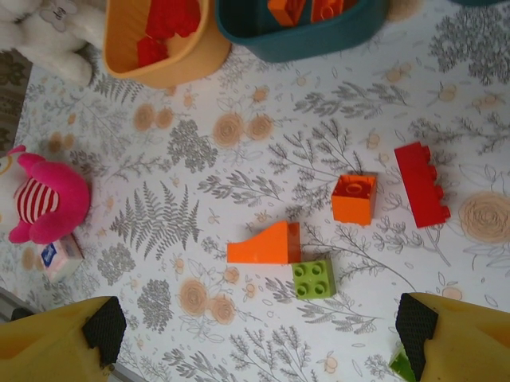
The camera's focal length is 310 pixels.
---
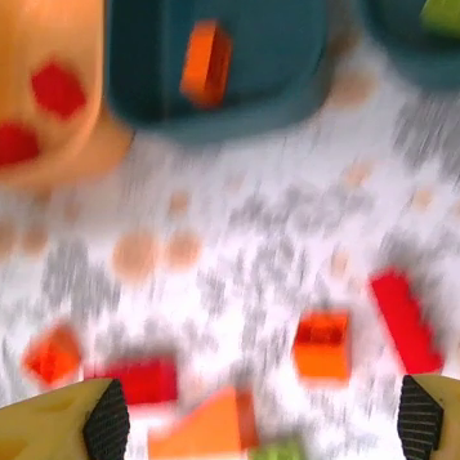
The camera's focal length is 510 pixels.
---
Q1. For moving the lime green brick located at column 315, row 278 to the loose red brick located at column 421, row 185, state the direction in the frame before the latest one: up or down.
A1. up

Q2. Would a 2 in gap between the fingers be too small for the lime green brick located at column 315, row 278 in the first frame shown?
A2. no

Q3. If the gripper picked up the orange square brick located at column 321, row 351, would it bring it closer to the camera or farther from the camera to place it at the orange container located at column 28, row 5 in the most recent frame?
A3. farther

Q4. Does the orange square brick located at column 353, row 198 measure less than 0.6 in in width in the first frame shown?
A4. no

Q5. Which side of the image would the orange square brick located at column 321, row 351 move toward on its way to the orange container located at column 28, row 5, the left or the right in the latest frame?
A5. left

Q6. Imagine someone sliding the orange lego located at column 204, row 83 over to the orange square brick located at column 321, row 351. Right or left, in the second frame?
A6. right

